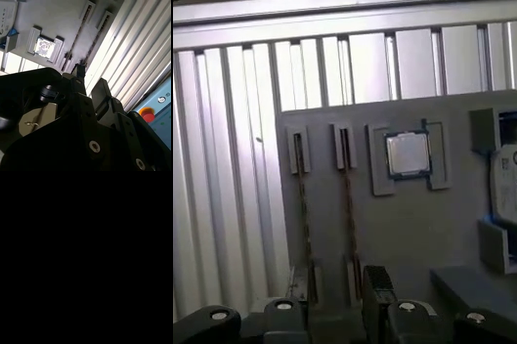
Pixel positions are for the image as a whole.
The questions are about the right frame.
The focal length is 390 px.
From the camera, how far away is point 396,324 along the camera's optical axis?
0.355 feet

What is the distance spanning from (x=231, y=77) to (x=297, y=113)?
0.208ft

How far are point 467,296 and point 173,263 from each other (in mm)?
232

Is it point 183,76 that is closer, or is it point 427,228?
point 183,76

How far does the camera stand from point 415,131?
1.035 ft

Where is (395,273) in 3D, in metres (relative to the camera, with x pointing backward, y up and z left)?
(-0.332, -0.085, -0.041)

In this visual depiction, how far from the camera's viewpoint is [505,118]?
0.985 ft

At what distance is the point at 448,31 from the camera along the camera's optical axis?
33.0 cm

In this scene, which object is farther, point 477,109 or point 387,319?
point 477,109

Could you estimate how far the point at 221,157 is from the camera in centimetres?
31.4

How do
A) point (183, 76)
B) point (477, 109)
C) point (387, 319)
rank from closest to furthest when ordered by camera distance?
1. point (387, 319)
2. point (183, 76)
3. point (477, 109)

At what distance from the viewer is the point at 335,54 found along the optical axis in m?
0.32

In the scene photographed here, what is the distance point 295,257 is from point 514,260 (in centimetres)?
17.0

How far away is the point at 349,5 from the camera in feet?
1.04

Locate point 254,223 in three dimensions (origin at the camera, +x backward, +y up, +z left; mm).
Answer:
(-321, -43, 77)

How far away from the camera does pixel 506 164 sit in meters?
0.30

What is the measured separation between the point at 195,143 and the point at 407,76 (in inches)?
7.31
